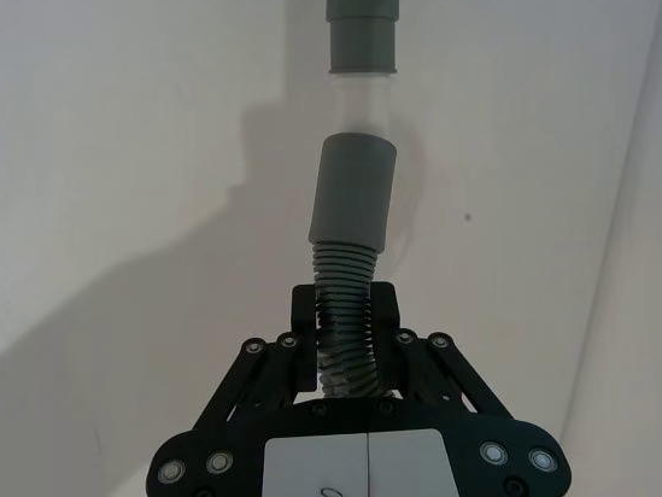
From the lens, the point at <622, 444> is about 15.1 inches away.
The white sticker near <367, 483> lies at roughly 3.8 inches from the camera.
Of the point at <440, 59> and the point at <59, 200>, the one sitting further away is the point at <440, 59>.
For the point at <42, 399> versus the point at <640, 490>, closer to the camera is the point at <42, 399>.
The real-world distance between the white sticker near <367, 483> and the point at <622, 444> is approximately 15.1 inches.
